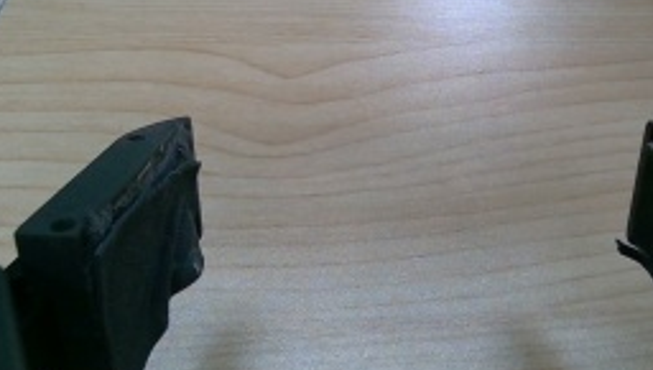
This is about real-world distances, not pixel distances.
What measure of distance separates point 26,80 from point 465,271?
13.1 cm

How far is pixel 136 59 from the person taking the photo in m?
0.17

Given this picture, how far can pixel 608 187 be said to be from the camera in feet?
0.46

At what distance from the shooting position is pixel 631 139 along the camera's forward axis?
14.9 centimetres

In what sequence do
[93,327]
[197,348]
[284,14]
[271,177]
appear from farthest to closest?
[284,14], [271,177], [197,348], [93,327]

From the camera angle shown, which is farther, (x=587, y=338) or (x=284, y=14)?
(x=284, y=14)

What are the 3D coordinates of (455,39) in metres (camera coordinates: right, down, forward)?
(0.041, -0.046, 0.172)

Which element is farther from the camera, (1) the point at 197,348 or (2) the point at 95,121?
(2) the point at 95,121

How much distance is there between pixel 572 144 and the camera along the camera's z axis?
0.15m

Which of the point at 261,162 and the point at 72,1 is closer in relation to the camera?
the point at 261,162

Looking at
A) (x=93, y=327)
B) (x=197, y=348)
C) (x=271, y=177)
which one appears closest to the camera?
(x=93, y=327)

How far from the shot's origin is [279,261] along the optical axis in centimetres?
12.8

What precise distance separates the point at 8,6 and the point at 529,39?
0.551ft

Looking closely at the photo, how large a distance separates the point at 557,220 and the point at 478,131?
1.27 inches

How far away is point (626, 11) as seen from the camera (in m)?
0.18

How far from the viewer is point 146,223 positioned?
0.08 meters

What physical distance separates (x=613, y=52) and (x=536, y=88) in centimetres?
3.4

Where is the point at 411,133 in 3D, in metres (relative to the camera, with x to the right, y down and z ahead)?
(0.023, -0.014, 0.149)

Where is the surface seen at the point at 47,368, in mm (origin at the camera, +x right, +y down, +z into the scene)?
(-33, 22, 70)

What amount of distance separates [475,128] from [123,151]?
100mm

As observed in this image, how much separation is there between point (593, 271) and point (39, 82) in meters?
0.15

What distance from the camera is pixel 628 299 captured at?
0.12 metres

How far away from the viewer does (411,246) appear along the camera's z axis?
13.0 centimetres
